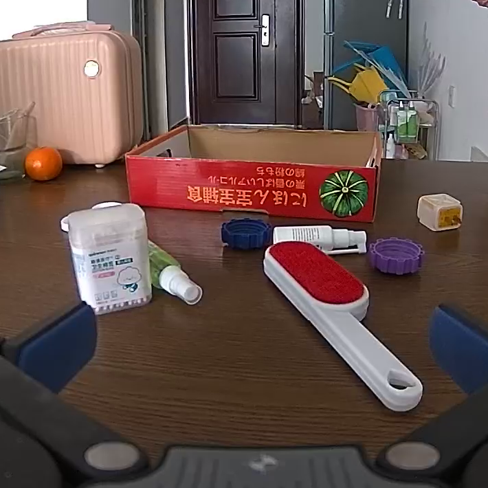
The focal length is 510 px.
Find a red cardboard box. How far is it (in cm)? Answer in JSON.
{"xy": [284, 171], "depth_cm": 61.2}
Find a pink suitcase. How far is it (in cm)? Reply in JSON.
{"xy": [78, 72], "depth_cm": 80.2}
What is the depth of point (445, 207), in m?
0.575
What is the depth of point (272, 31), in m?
4.898
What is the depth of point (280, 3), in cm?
480.4
